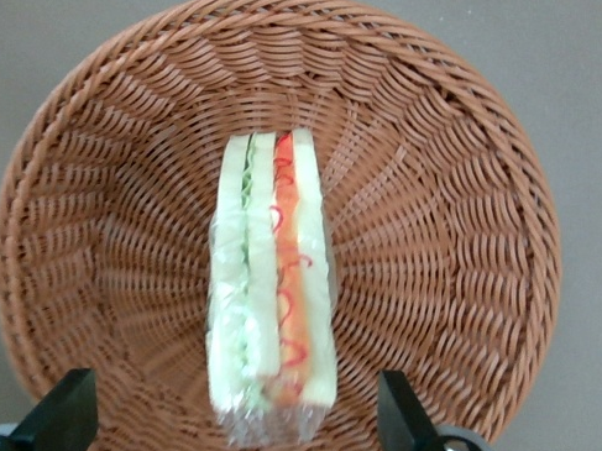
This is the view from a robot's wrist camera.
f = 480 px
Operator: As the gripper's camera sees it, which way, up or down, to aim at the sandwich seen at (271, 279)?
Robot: Looks like up.
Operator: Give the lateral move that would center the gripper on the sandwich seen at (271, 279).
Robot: 0.010 m to the right to line up with the sandwich seen at (271, 279).
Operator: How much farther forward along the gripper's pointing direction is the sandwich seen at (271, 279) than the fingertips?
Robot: Estimated 0.039 m.
